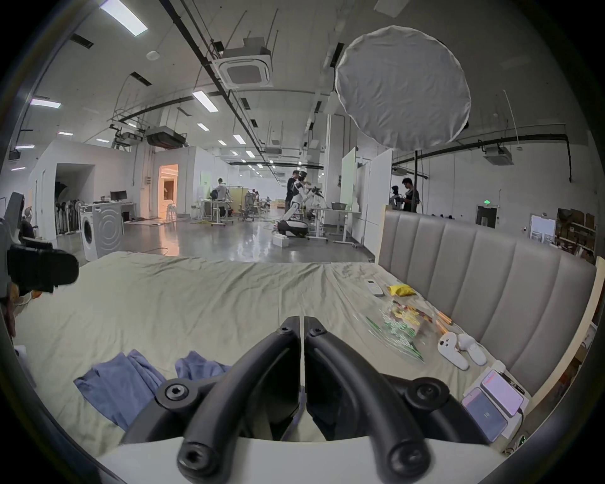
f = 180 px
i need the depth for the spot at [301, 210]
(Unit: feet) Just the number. 14.7
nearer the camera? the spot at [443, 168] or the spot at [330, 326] spot at [330, 326]
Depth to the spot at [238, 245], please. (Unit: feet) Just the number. 10.6
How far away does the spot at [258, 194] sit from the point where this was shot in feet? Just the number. 21.7
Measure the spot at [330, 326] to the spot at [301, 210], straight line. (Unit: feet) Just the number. 13.5
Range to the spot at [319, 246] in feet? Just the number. 11.6
